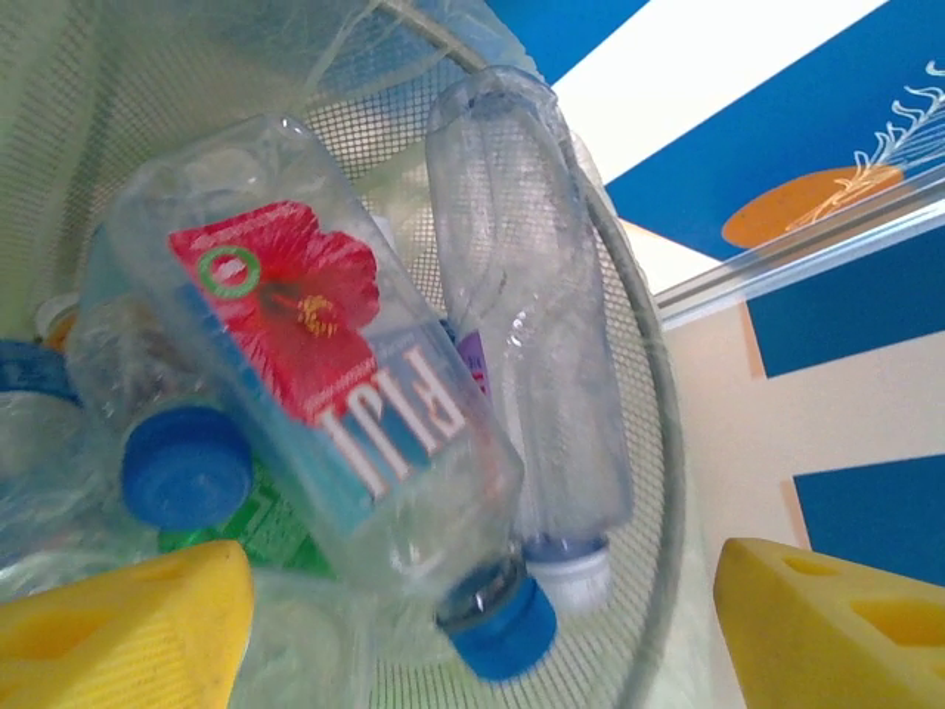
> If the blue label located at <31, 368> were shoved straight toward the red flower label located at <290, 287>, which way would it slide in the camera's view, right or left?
right
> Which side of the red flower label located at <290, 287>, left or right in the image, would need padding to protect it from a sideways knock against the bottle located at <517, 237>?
right
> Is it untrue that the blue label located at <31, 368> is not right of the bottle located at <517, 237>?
no
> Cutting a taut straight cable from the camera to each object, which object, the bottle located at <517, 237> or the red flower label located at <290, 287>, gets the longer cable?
the bottle
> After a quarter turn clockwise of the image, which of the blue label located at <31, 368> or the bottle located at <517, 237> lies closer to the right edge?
the bottle
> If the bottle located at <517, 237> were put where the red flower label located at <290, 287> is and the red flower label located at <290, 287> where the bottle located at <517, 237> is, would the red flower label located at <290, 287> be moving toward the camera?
no
